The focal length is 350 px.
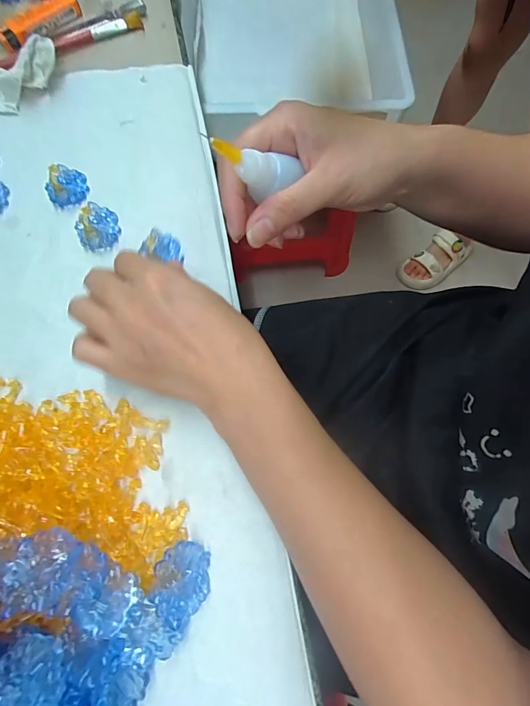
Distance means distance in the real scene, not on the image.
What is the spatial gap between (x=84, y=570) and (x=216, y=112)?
1.742 feet

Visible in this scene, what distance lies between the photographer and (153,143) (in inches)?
11.64

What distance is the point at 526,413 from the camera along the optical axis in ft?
0.598

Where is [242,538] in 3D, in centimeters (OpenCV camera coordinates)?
(-1.3, 10.8, 20.4)

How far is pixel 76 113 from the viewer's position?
30.4 cm

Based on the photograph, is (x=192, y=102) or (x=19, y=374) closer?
(x=19, y=374)

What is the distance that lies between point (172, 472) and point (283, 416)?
0.293 feet

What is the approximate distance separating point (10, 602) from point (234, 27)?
3.257 feet

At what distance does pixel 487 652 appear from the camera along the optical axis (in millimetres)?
157

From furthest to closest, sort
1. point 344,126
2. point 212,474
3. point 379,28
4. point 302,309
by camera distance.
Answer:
1. point 379,28
2. point 302,309
3. point 212,474
4. point 344,126

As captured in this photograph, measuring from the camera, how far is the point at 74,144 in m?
0.293

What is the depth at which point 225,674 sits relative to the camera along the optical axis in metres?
0.187

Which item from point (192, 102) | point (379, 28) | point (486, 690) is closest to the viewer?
point (486, 690)

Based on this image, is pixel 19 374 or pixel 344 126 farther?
pixel 19 374

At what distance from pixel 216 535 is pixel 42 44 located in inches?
16.03

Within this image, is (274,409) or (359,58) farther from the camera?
(359,58)

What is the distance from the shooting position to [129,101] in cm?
30.8

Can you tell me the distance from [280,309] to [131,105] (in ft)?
0.759

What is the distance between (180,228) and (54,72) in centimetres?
20.1

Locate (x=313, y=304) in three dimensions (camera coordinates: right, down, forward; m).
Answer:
(0.056, -0.056, 0.402)

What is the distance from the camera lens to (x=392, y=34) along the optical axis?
72.9 centimetres

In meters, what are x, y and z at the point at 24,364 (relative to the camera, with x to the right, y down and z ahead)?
(-0.162, 0.008, 0.238)

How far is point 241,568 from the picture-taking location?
0.202 meters
